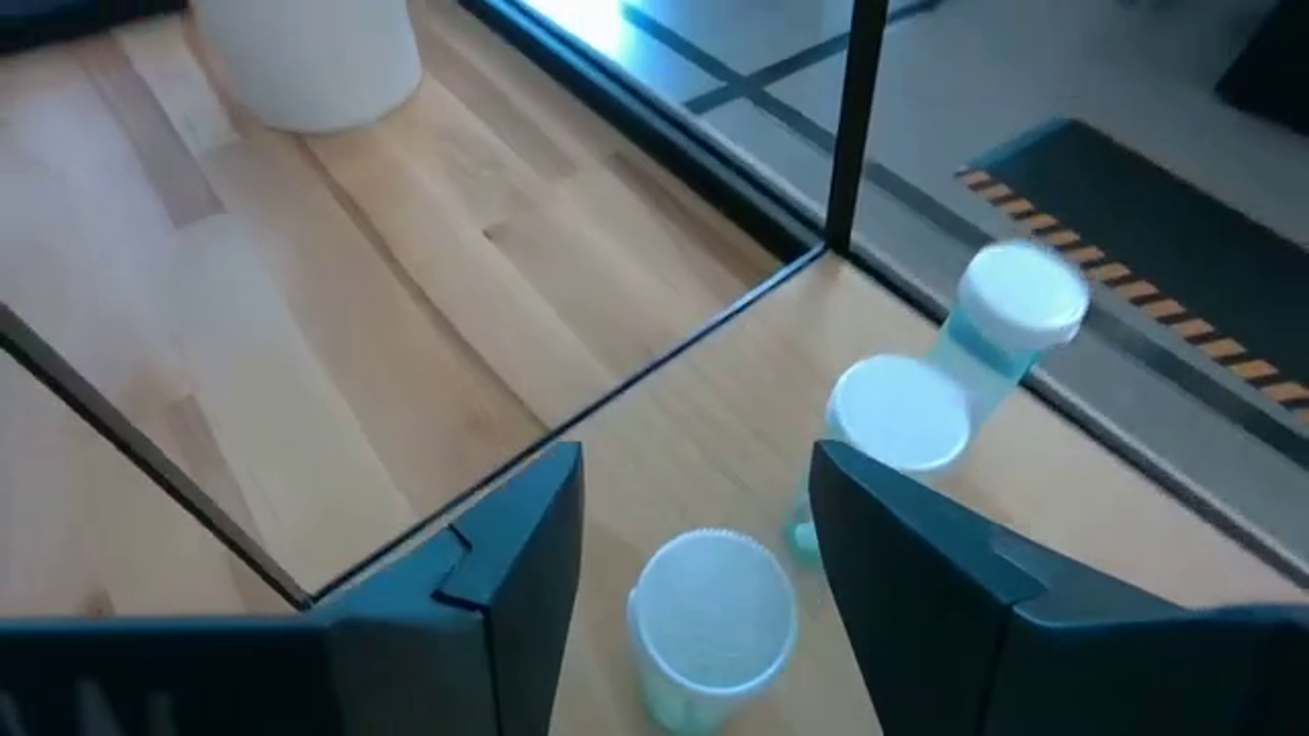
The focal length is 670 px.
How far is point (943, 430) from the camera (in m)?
0.13
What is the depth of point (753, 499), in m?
0.18
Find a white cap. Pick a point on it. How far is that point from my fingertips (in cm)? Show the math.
Where the fingertips would meet: at (719, 483), depth ≈ 10.9 cm
White cap: at (1025, 295), depth ≈ 15.0 cm
Ahead = object depth - fingertip depth = 15.0 - 10.9 = 4.1 cm
Right of the fingertips ≈ 7.3 cm
Down from the fingertips ≈ -3.5 cm
Total distance = √(ahead² + right² + down²) = √(4.1² + 7.3² + (-3.5)²) = 9.1 cm
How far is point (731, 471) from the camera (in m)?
0.19
